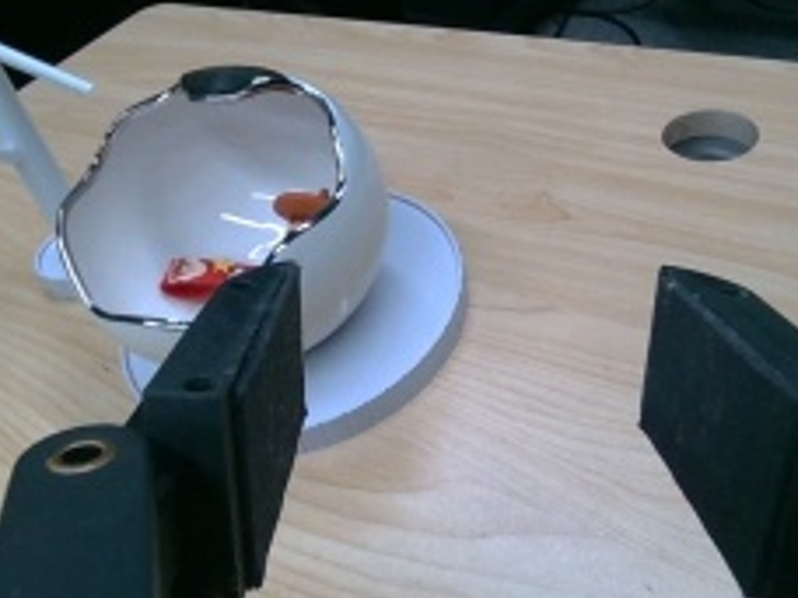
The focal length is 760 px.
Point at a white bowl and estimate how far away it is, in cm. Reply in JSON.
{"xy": [243, 138], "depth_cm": 35.8}
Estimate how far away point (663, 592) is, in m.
0.248
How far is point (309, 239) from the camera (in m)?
0.274
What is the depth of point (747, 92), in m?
0.435
